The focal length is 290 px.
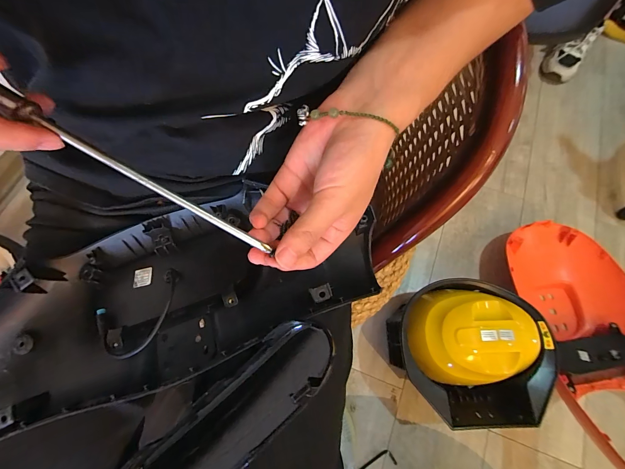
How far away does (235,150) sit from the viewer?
0.252 meters

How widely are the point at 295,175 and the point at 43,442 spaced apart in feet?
1.100

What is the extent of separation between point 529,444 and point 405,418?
0.266 m

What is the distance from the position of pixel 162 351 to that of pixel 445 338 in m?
0.527

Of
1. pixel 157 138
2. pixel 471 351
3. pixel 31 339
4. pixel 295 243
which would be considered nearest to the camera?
pixel 295 243

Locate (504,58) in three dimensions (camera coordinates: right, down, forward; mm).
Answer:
(177, -162, 271)

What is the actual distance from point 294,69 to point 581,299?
876 millimetres

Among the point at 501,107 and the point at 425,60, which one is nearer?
the point at 425,60

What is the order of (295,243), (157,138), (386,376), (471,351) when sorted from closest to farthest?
(295,243), (157,138), (471,351), (386,376)

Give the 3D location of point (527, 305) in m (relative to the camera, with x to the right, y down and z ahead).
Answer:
(0.451, 0.150, 0.620)

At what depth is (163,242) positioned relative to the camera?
301 millimetres

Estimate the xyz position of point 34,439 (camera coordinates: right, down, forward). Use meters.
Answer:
(-0.252, 0.186, 0.267)

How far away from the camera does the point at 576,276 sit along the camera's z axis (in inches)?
28.77

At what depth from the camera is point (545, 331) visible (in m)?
0.592

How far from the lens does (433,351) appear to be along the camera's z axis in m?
0.599

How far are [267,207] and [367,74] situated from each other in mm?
118

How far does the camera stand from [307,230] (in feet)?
0.642

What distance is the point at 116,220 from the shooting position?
0.976 feet

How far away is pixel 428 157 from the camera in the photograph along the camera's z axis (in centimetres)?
37.4

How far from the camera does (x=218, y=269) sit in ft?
0.981

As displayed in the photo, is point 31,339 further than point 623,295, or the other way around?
point 623,295

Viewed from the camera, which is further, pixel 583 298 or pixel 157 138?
pixel 583 298

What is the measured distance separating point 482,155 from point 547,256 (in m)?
0.645
